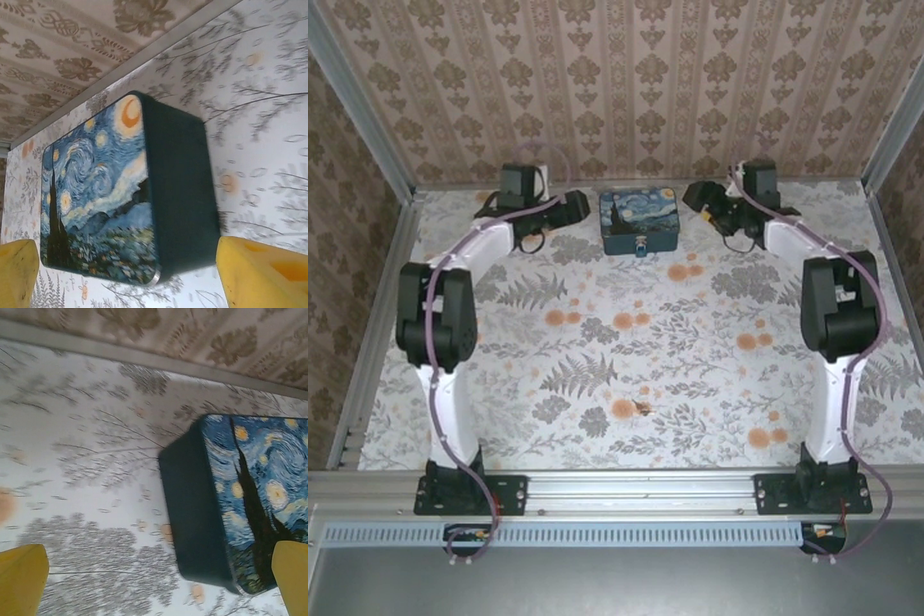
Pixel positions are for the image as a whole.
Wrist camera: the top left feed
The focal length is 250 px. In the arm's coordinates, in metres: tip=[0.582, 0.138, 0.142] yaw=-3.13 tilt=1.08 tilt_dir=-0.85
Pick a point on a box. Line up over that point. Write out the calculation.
Box: pixel (110, 192)
Going straight down, the gripper lands at: (267, 237)
Error right in the picture ≈ -0.073 m
Error up in the picture ≈ 0.033 m
Picture right, in the arm's axes = (cos(yaw), sin(yaw)) = (cos(-3.13), sin(-3.13)) = (-1.000, -0.012)
Picture up, in the arm's axes = (-sin(yaw), cos(yaw)) = (0.012, -1.000)
Move = error right * picture right + error up * picture up = -0.073 * (-1.000, -0.012) + 0.033 * (0.012, -1.000) = (0.073, -0.032) m
Target = tip + move = (0.582, 0.138) + (0.073, -0.032) = (0.655, 0.106) m
Length of the move = sqrt(0.073^2 + (-0.032)^2) = 0.080 m
Lined up already (within 0.02 m)? 0.080 >= 0.02, so no
